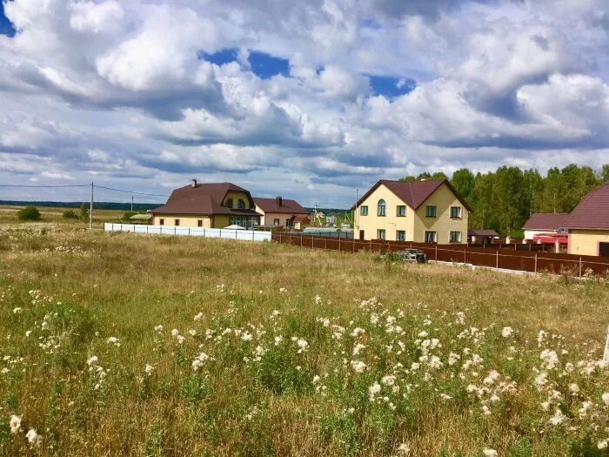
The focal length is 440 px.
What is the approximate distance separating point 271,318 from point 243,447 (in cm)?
423

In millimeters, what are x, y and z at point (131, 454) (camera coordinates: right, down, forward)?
(-1450, 1899, 3660)

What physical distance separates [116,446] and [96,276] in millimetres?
12007

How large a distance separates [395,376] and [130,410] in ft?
9.68

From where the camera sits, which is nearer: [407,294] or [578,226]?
[407,294]

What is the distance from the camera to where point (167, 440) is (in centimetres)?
390

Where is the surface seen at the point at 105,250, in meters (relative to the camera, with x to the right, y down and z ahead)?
(-11.18, 1.22, 24.52)

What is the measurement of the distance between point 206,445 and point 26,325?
221 inches

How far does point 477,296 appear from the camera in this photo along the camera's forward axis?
1421 cm

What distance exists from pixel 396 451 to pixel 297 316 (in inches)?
192

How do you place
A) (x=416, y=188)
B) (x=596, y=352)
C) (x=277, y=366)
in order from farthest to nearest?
1. (x=416, y=188)
2. (x=596, y=352)
3. (x=277, y=366)

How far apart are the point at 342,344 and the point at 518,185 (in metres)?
80.4

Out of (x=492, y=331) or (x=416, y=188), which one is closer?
(x=492, y=331)

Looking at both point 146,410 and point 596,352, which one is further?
point 596,352

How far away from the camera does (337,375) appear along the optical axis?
5.31 m

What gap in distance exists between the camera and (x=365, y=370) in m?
5.38

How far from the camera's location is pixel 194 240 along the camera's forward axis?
119 ft

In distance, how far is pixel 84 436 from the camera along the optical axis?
3896mm

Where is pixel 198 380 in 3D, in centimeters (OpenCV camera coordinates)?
(-110, 158, 452)

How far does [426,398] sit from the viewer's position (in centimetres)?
487

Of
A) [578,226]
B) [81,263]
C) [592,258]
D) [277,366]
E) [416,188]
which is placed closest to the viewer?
[277,366]

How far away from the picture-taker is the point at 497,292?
15648mm

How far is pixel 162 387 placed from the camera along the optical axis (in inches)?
190
